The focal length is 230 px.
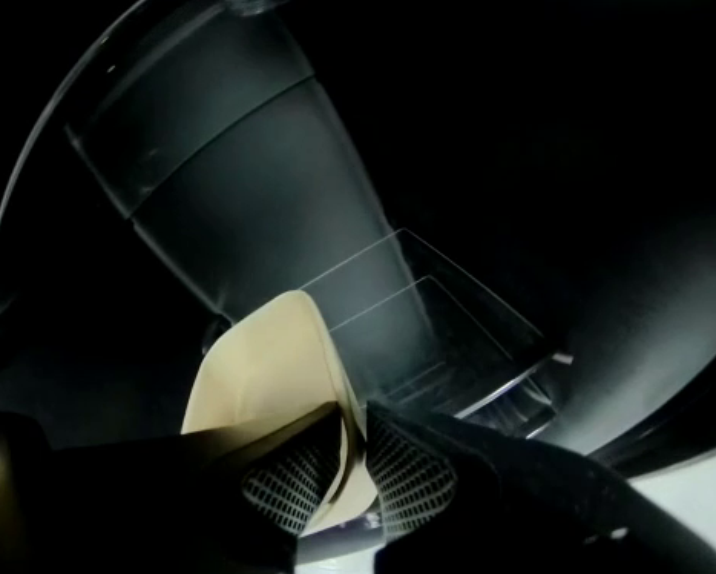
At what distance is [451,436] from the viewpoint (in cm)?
6.6

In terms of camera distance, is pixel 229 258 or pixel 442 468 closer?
pixel 442 468

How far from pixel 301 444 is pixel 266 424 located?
0.015 metres

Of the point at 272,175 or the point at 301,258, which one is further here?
the point at 301,258

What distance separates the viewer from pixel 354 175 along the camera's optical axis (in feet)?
0.802

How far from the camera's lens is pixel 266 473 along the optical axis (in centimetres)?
5.9

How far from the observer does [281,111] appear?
0.193 metres

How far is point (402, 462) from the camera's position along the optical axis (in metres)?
0.075

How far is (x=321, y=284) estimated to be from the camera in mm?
314

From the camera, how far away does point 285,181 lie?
23.5 centimetres

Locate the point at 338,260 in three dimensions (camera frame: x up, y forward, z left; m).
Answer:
(0.035, 0.299, 0.026)

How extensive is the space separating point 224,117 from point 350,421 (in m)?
0.281

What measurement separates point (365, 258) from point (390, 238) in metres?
0.041

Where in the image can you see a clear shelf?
(457, 312)

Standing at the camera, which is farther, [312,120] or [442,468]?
[312,120]

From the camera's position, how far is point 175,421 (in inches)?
7.74

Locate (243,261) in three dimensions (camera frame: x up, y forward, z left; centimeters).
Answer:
(3.2, 27.6, 14.7)

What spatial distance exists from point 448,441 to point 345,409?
49 mm
